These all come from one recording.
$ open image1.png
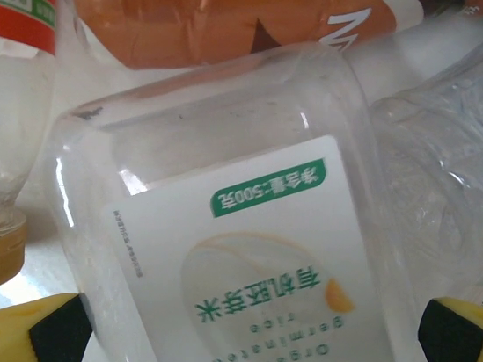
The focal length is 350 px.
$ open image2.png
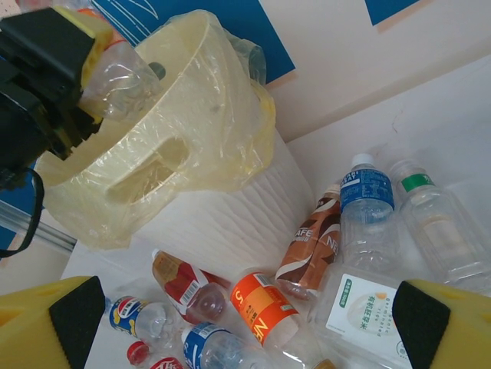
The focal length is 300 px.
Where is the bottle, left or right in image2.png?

Right.

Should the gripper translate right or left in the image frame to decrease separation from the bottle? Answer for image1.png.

Right.

